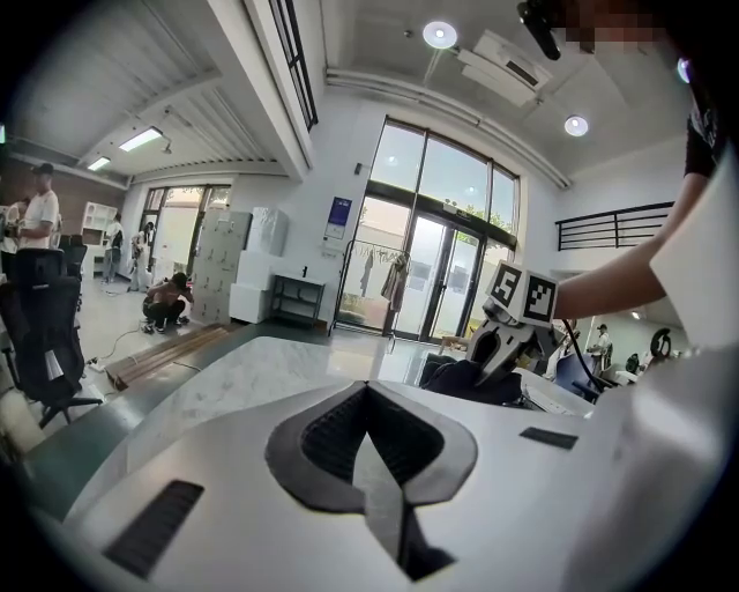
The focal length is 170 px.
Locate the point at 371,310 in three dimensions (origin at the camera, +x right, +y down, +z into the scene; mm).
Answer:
(116, 227, 3018)

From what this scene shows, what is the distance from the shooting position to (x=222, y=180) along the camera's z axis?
7.669 feet

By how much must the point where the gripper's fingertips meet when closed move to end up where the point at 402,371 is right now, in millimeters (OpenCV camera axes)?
(101, 161, 364)

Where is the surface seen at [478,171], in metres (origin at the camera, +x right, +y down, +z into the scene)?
(2.425, -2.678, 2.841)

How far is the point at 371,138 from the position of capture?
2.49 meters

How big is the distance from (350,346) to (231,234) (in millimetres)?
2366

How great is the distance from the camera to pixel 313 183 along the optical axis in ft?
8.14

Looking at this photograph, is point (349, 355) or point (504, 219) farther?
point (504, 219)

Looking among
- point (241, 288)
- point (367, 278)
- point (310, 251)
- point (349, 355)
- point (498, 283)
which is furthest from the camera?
point (367, 278)

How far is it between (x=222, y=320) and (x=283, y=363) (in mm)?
2680

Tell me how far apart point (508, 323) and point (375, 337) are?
282.7 centimetres

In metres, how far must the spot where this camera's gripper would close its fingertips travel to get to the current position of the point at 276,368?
0.33

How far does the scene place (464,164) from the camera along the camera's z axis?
2810 millimetres

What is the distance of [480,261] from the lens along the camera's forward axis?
3035mm

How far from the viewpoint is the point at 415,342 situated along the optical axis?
3.13 meters

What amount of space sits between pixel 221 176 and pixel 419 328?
4789 millimetres

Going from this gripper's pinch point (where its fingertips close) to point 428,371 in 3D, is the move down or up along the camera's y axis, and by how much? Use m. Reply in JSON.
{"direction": "down", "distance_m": 0.065}

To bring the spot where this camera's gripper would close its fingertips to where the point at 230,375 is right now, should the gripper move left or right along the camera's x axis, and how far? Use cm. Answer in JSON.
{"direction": "left", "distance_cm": 26.6}

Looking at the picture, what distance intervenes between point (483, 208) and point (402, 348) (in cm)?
320.6

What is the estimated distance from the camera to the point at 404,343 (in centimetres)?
296.1

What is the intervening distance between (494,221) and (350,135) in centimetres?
328.0

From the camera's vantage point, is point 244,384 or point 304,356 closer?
point 244,384

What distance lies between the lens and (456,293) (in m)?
3.13

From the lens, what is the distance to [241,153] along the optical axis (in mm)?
2011

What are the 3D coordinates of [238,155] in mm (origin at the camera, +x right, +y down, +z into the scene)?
(-2134, -2408, 2068)

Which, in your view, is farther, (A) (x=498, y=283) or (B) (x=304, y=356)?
(B) (x=304, y=356)

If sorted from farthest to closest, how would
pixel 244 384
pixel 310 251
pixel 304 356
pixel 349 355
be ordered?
pixel 310 251
pixel 349 355
pixel 304 356
pixel 244 384
